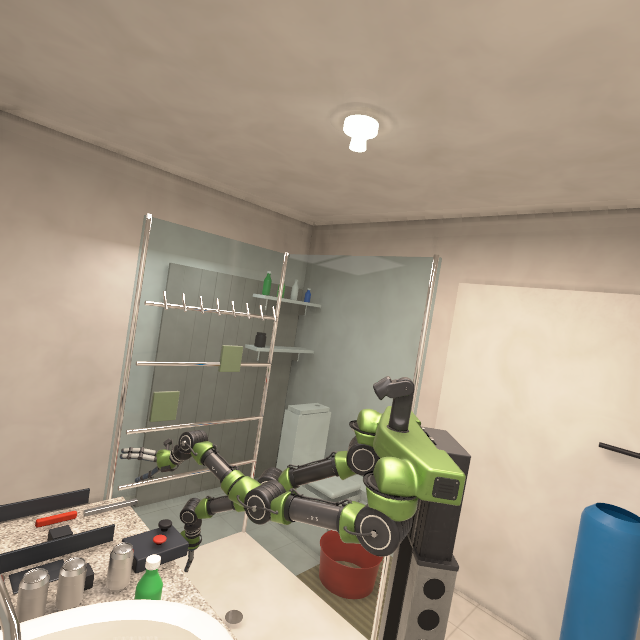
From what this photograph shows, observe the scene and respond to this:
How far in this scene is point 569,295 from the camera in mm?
2475

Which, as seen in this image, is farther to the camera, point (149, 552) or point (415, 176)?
point (415, 176)

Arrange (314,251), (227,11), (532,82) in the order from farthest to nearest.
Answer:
(314,251) → (532,82) → (227,11)

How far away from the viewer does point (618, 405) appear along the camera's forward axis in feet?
7.41

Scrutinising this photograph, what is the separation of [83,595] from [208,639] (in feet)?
1.65

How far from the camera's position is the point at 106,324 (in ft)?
9.59

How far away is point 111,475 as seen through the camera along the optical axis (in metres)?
2.25

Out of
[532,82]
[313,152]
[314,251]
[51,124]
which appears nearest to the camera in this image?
[532,82]

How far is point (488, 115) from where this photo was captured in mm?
1597

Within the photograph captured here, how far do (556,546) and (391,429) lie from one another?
2.02m

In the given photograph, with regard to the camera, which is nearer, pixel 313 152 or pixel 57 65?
pixel 57 65

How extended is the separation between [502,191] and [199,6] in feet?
6.25

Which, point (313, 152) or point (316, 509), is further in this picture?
point (313, 152)

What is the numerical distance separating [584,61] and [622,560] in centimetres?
216.8

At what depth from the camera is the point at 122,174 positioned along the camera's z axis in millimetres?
2867

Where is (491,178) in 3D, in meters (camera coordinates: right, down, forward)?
(0.972, -0.802, 2.230)

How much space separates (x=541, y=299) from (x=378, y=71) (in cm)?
186.4

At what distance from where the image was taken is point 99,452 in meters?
3.00

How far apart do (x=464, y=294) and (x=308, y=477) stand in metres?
2.03

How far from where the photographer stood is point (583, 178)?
2.04 metres

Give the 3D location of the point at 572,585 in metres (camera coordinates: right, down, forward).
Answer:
(1.326, 1.394, 2.066)

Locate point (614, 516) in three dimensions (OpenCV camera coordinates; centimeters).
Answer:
(161.0, 107.4, 215.0)

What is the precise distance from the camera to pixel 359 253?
3769 mm
